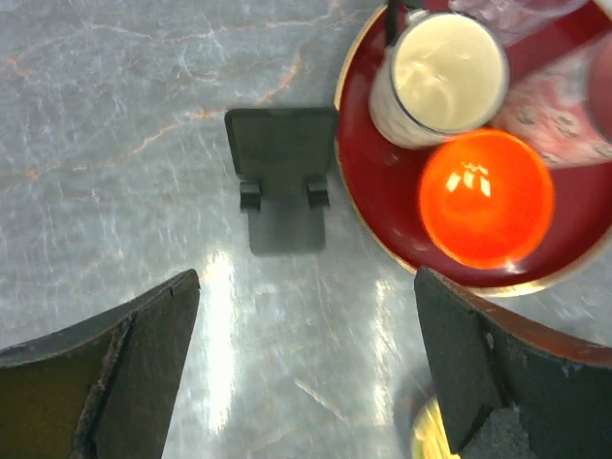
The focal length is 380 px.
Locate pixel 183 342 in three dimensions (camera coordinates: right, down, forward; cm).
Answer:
(-4.2, 3.9, 13.1)

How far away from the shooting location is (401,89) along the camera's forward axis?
0.35 metres

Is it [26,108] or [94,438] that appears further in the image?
[26,108]

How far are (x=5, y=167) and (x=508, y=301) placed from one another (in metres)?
0.49

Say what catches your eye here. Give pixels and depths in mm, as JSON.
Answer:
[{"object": "red round tray", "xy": [358, 206], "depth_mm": 338}]

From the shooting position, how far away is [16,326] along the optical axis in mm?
350

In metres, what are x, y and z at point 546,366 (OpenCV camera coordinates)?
(0.043, 0.024, 0.066)

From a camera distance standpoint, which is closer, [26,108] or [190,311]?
[190,311]

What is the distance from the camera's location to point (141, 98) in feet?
1.14

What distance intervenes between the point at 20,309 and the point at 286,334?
0.25m

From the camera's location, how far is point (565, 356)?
2.57 inches

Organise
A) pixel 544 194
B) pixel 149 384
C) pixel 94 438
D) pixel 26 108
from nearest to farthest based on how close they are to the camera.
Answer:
pixel 94 438, pixel 149 384, pixel 544 194, pixel 26 108

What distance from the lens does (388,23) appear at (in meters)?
0.32

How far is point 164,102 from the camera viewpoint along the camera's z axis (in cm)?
34.8

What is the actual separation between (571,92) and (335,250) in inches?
8.68

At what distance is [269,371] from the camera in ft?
1.20

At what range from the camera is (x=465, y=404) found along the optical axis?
10.1cm

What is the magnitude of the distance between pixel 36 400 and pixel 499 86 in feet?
1.03
